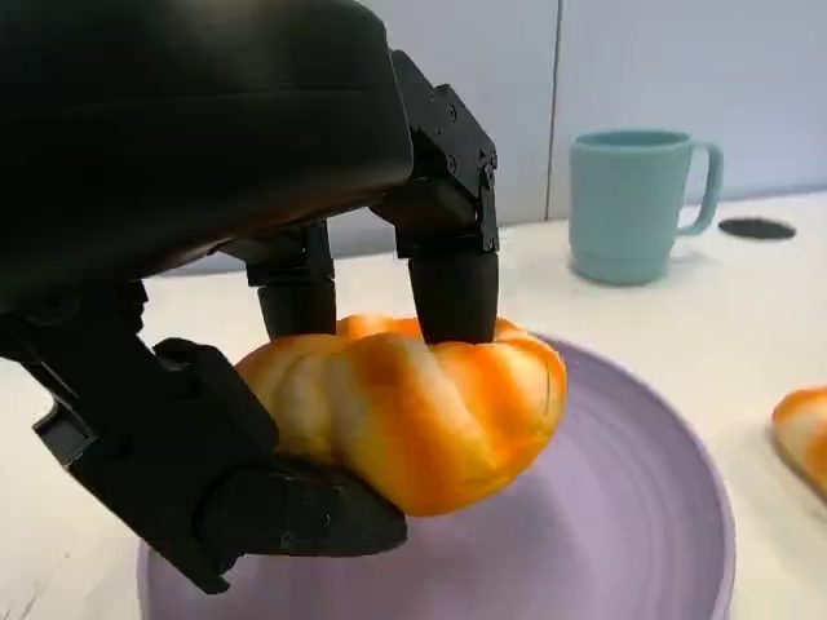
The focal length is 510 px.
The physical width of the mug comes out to 0.102 m.
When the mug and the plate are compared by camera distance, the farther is the mug.
